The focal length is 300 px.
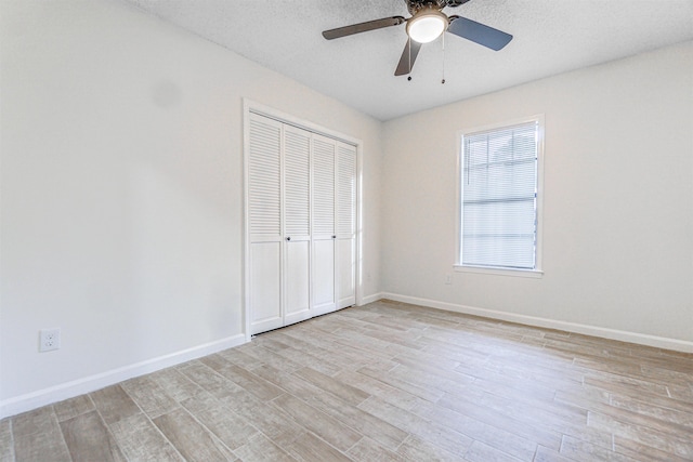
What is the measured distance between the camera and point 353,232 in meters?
4.27

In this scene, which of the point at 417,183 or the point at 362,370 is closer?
the point at 362,370

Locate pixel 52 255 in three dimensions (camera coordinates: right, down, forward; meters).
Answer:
(-1.85, 0.16, 1.89)

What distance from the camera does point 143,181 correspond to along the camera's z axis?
7.41ft

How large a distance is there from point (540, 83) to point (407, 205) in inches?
81.6

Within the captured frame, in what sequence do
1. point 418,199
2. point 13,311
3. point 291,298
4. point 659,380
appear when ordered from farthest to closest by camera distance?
1. point 418,199
2. point 291,298
3. point 659,380
4. point 13,311

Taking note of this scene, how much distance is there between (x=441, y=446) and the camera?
5.00 ft

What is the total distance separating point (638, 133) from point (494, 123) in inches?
51.5

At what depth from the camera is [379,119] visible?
4.61m

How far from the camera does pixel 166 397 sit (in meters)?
1.96

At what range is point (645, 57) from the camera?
2.78 metres

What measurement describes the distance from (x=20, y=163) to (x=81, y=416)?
5.03 feet

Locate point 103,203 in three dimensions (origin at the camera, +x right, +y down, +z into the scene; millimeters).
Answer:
(-1684, -187, 2082)

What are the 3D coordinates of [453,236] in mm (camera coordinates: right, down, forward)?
(1409, 72, 3973)

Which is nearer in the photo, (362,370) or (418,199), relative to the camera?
(362,370)

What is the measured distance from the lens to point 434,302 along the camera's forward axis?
4133 millimetres

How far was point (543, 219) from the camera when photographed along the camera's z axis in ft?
10.9

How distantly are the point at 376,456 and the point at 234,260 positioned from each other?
200 cm

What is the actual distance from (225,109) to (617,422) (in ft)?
11.8

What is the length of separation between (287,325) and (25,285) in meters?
2.16

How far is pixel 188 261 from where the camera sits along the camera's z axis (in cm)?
252

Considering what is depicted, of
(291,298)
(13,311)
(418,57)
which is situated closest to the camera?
(13,311)
